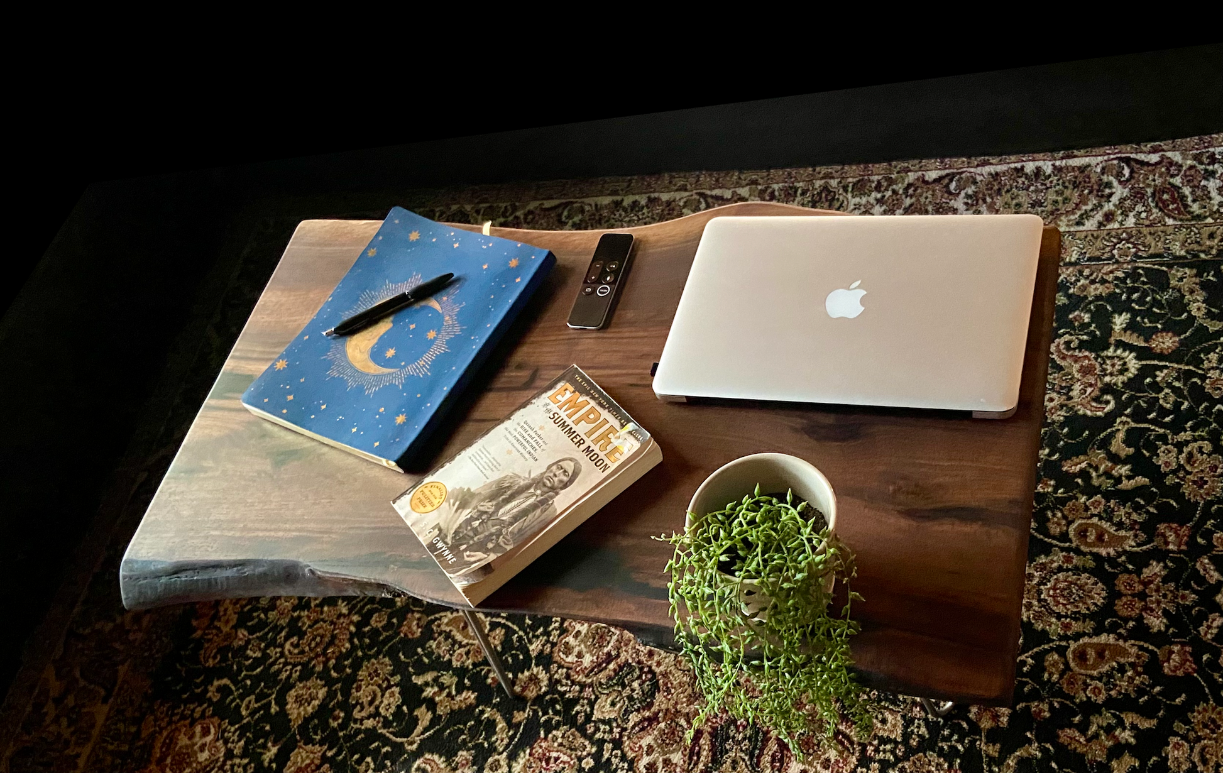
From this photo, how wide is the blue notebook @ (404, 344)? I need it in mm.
155
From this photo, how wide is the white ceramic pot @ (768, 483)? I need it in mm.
117
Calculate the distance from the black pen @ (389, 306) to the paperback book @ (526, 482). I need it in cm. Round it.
28
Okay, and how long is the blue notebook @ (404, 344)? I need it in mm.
275
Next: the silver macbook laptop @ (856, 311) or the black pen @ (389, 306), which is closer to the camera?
silver macbook laptop
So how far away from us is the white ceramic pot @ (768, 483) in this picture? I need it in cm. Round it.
87
